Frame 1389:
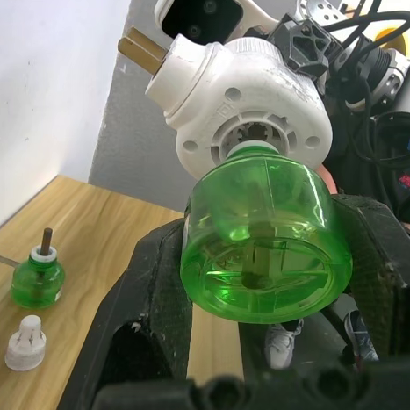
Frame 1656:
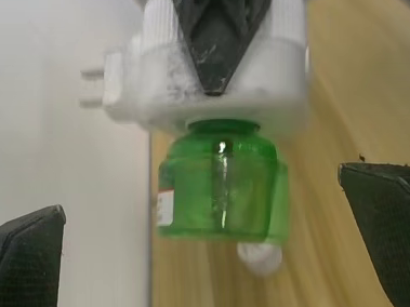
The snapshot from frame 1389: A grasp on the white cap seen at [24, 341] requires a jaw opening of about 3 cm.
